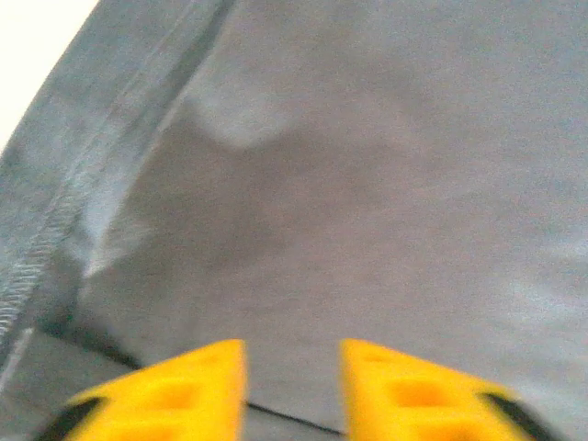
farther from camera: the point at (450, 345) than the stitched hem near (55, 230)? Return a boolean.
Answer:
true
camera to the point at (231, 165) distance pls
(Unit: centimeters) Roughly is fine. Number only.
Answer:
11
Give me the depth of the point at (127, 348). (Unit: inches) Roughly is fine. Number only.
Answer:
5
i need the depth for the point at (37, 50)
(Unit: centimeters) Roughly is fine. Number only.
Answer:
8
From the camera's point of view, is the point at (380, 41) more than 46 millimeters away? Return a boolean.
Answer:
true
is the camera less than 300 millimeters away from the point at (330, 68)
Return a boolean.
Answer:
true
